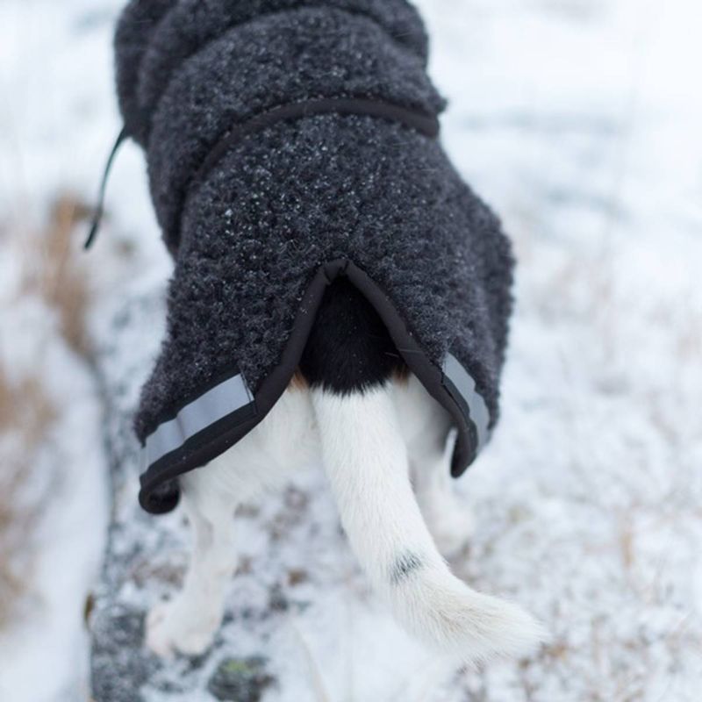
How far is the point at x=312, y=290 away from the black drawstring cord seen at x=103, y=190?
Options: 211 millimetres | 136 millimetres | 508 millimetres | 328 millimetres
328 millimetres
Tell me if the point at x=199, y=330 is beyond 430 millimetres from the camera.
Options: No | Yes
Yes
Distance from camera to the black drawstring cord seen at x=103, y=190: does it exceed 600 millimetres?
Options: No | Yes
Yes
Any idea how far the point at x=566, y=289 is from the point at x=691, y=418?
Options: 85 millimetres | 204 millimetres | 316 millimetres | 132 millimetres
204 millimetres
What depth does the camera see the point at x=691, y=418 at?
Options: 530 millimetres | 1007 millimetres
1007 millimetres
